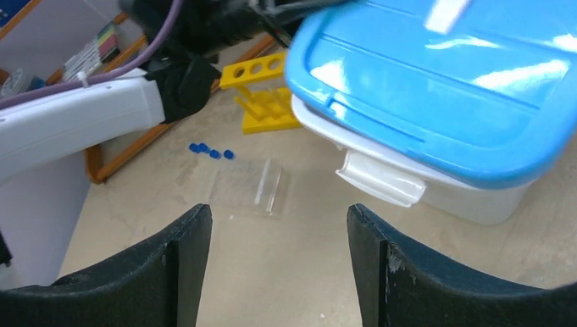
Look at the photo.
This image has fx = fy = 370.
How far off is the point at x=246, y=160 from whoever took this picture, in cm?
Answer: 61.2 cm
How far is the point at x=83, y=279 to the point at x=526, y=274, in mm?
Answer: 417 mm
